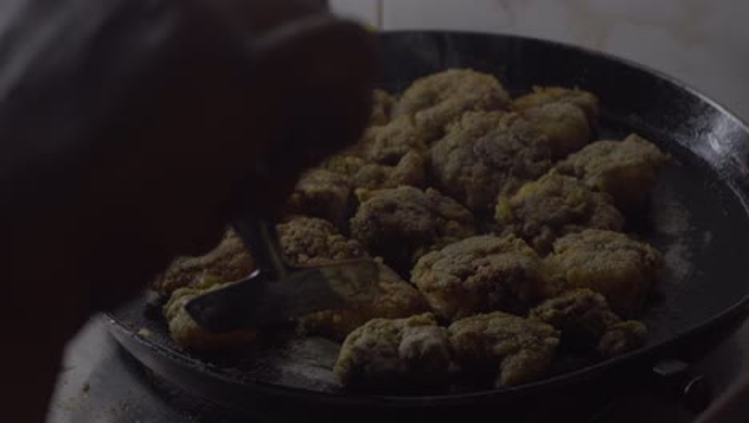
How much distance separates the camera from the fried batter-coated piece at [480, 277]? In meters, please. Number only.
0.71
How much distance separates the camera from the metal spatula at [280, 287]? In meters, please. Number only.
0.64
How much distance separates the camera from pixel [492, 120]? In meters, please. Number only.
0.84
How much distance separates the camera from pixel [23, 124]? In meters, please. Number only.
0.47
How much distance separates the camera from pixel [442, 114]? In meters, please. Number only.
0.87
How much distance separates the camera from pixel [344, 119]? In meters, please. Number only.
0.50
